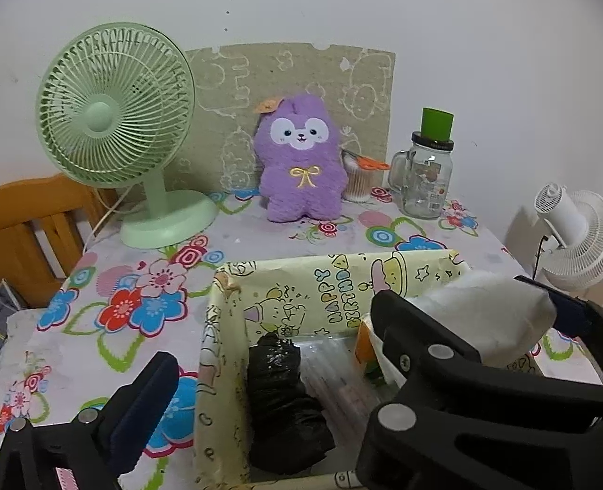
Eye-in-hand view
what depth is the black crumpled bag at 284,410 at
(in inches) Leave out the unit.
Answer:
6.8
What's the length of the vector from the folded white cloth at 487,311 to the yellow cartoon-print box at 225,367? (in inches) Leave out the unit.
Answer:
5.7
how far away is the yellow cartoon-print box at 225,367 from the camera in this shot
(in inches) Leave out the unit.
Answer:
6.1
